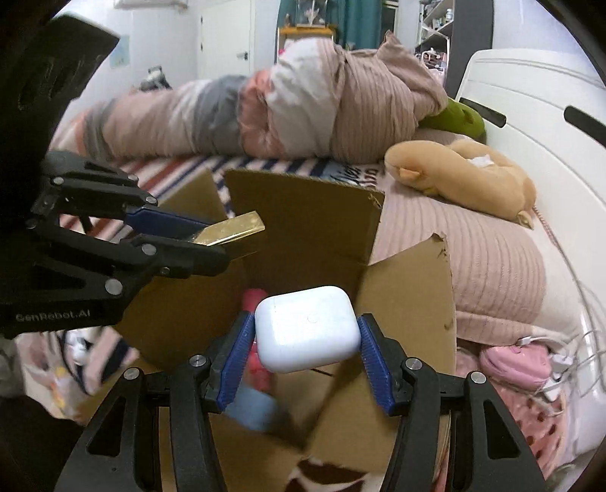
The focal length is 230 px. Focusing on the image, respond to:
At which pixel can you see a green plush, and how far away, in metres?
[458,119], 0.505 metres

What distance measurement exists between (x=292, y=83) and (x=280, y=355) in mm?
544

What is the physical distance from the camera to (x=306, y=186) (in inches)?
6.33

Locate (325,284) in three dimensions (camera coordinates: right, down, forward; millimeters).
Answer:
(22, 25, 226)

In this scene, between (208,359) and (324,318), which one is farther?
(324,318)

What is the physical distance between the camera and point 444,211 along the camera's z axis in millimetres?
292

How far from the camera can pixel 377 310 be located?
0.467ft

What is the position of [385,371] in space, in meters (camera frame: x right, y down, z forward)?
(0.030, 0.041, 0.074)

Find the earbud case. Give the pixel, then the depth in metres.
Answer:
[307, 329], 0.106 metres

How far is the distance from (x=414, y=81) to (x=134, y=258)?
65.1 centimetres

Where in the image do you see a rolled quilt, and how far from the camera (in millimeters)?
(283, 110), 463 millimeters

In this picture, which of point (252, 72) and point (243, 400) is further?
point (252, 72)

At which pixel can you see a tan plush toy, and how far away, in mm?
(462, 178), 302 mm

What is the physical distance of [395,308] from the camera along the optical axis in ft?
0.426

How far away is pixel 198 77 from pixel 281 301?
12.542 feet

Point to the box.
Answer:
(303, 216)

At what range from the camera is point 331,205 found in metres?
0.164

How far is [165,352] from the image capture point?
16.1 centimetres

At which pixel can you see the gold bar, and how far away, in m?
(234, 229), 0.129 m

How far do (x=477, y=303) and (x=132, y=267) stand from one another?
30.9 cm

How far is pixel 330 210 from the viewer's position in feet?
0.550

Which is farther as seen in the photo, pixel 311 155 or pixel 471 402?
pixel 311 155

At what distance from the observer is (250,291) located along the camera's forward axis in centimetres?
27.1
